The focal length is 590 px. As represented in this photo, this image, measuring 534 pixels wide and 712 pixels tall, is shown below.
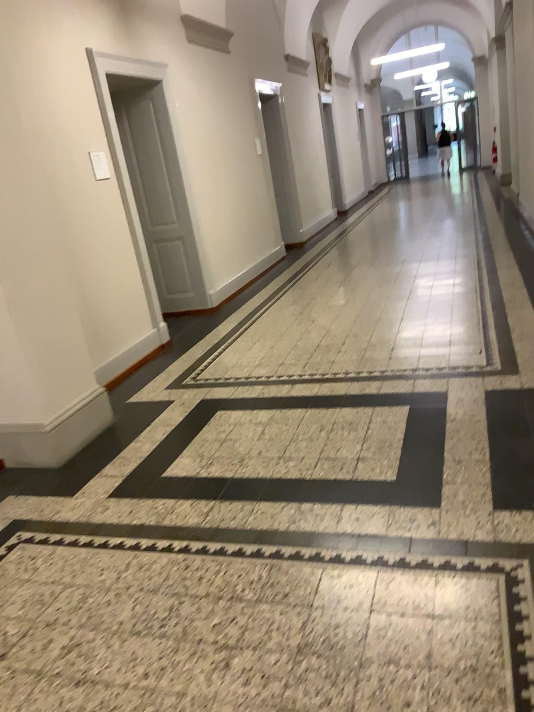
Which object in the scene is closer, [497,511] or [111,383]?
[497,511]

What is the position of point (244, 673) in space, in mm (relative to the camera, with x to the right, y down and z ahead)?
(-71, 977, 1812)

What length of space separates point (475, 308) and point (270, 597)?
3.48 meters

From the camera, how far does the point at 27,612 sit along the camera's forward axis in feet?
7.34

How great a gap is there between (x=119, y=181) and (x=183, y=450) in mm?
2645

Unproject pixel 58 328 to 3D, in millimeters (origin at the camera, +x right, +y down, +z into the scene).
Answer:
(-1236, -152, 3488)

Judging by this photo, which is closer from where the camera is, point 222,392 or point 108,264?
point 222,392

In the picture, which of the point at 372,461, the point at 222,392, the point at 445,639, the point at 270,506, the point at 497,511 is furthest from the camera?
the point at 222,392

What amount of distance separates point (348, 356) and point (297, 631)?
2.64m

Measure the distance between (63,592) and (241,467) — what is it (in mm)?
1052

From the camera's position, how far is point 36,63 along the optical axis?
159 inches

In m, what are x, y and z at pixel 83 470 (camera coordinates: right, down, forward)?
(-1.03, 0.65, 3.30)

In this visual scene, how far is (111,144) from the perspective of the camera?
4.88 metres

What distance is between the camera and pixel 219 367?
4.62 metres

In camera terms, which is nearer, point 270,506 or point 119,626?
point 119,626

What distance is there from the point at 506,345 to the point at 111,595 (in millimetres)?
3040

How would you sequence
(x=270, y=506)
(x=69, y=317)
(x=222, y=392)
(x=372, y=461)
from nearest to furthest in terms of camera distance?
(x=270, y=506) → (x=372, y=461) → (x=69, y=317) → (x=222, y=392)

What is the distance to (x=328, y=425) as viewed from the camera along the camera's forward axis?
3.37 m

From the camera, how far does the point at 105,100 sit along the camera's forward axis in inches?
192

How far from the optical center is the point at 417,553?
2.20 m

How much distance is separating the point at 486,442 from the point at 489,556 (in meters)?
0.85

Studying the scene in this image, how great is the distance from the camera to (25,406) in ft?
11.0

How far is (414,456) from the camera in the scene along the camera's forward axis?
2.88m
